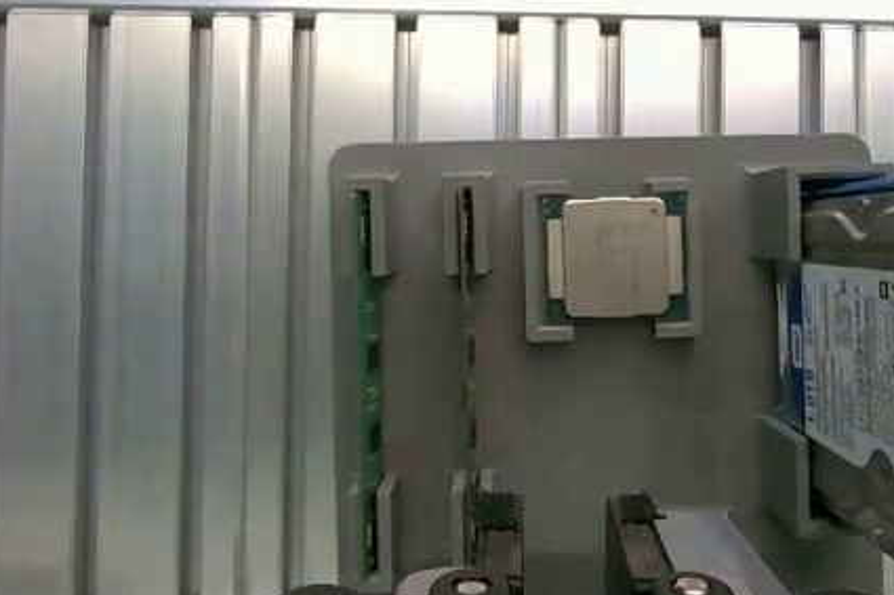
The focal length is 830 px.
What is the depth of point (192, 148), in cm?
32.1
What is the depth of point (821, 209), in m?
0.269
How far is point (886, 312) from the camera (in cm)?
22.5
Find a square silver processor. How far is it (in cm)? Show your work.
Pixel: (617, 247)
Endpoints: (616, 198), (616, 316)
Size in the image = 316 - 198 = 118 px
Actual size ≈ 4.3 cm
Distance = focal length × actual size / size in the image = 830 × 4.3 / 118 = 30.2 cm
